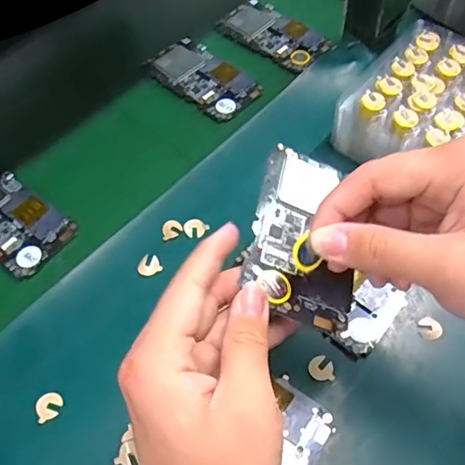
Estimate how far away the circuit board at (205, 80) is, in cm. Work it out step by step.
Endpoints: (162, 50), (245, 107)
Physical size ≈ 10.5 cm
Size in the image = √((245 - 162)² + (107 - 50)²) = 101 px
Focal length ≈ 510 px
Depth = focal length · physical size / size in the image = 510 · 10.5 / 101 = 53.0 cm
